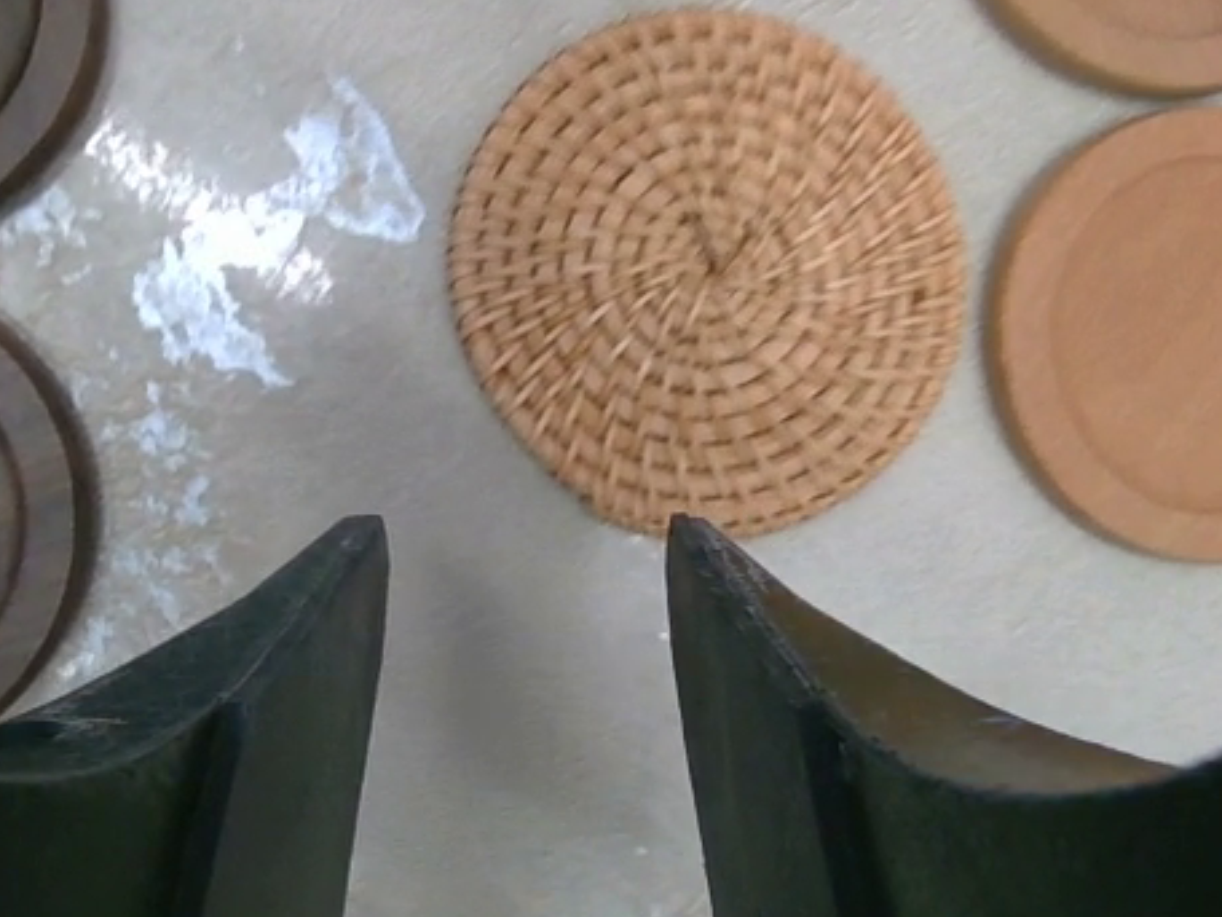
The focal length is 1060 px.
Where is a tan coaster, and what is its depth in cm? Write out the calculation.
Location: (711, 242)
Endpoints: (544, 71), (878, 473)
Size in the image = sqrt((878 - 544)^2 + (473 - 71)^2) = 523 px
Actual size: about 9.9 cm
Depth = focal length * actual size / size in the image = 1060 * 9.9 / 523 = 20.1 cm
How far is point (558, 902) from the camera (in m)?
0.199
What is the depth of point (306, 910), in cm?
10.1
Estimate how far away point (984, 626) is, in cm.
20.6
